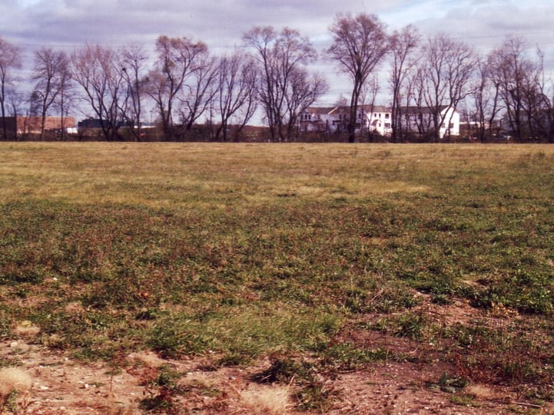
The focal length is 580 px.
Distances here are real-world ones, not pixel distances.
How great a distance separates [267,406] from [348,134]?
5757 centimetres

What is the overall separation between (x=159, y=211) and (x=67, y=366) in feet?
24.5

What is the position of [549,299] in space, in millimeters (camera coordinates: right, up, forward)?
(2764, -934, 5865)

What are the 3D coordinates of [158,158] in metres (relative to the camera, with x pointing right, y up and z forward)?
(-5.51, 2.29, 26.95)

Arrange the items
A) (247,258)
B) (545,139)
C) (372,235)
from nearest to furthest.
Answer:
(247,258), (372,235), (545,139)

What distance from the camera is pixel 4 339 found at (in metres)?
4.85

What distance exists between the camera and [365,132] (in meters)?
62.2

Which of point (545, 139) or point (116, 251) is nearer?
point (116, 251)

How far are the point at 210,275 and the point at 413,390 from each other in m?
3.31

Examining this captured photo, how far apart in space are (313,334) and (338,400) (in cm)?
115

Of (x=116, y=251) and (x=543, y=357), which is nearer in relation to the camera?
(x=543, y=357)

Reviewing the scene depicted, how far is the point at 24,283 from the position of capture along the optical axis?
6.48m

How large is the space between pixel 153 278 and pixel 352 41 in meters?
56.7

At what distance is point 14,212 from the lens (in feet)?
37.5

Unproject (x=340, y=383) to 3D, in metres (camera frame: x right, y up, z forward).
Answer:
(0.45, -1.26, 4.13)

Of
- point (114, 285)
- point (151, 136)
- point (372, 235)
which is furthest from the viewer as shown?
point (151, 136)

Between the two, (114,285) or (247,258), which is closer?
(114,285)

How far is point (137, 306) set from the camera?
567 centimetres

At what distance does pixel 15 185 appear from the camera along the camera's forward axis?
16.4 meters

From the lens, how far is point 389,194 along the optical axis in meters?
14.2

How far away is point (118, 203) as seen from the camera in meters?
12.8

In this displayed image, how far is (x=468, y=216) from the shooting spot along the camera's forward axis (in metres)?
10.7

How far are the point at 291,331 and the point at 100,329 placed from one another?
65.8 inches
